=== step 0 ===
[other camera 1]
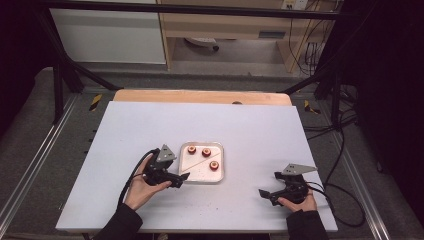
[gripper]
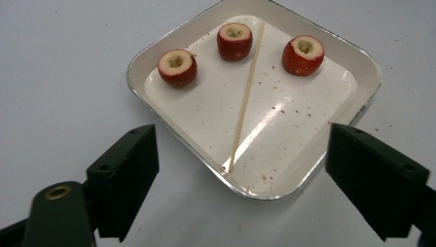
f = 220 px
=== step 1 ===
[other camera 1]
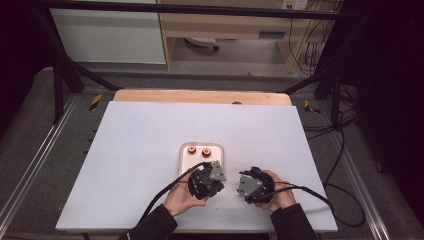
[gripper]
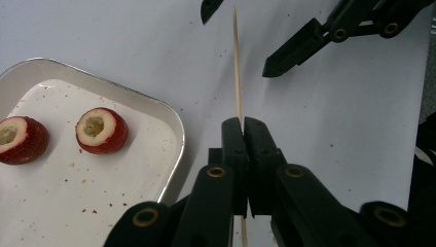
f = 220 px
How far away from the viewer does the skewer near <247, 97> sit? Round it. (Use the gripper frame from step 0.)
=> 7 inches
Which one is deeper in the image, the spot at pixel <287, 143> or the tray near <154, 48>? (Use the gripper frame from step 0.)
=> the tray near <154, 48>
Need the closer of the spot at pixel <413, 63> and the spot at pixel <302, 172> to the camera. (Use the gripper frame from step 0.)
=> the spot at pixel <302, 172>
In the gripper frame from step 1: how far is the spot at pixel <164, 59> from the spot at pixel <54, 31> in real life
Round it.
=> 4 inches
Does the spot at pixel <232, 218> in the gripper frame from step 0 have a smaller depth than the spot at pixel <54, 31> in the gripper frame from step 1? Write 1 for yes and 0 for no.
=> 1
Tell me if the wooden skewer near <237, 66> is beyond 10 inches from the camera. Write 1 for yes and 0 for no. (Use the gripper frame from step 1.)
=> 0
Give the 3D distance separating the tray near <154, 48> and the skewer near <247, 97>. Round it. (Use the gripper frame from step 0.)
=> 3 inches
